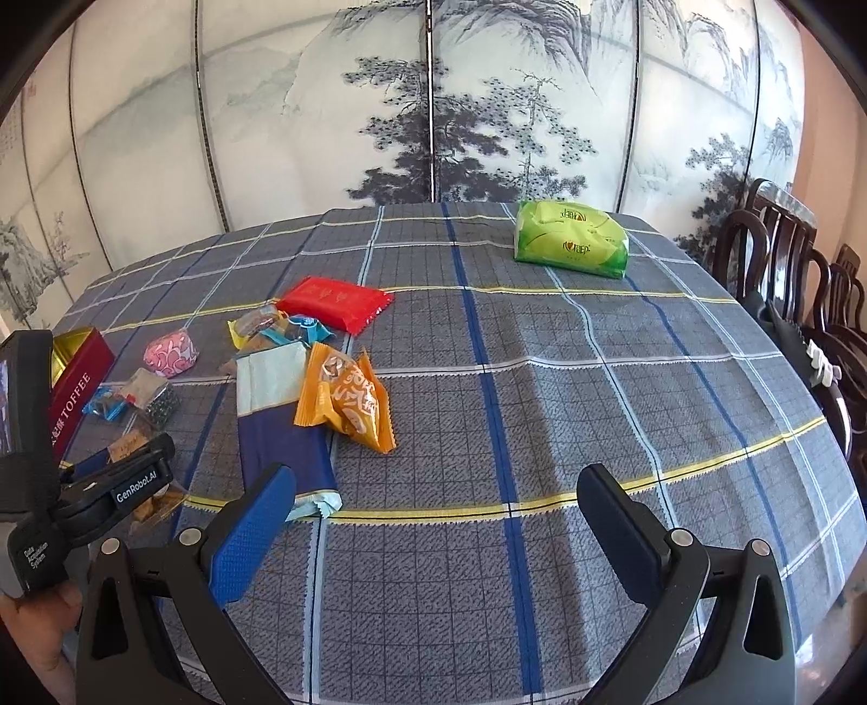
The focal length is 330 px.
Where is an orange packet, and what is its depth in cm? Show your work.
Pixel: (341, 390)
Opposite edges: (344, 434), (364, 352)
Apparent span = √((364 − 344)² + (434 − 352)²) = 84 px
Real span ≈ 5.2 cm
Distance = focal length × real span / apparent span = 330 × 5.2 / 84 = 20.4 cm
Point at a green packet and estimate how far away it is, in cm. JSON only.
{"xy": [555, 234], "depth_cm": 33.1}
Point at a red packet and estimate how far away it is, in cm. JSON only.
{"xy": [347, 307], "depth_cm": 28.4}
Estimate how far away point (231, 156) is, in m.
0.522
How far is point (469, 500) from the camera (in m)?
0.173
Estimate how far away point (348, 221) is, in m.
0.476
